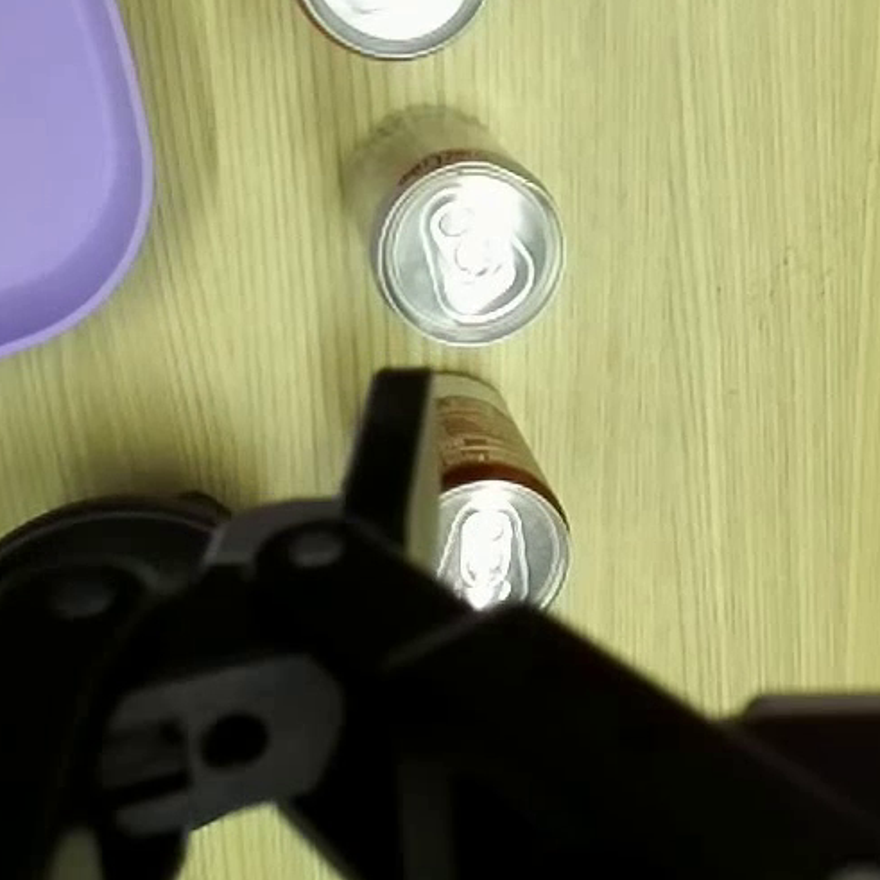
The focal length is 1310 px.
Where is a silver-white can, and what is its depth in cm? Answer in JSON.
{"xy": [465, 232], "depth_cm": 36.9}
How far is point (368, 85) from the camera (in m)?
0.46
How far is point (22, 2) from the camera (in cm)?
42.3
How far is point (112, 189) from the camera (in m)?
0.44
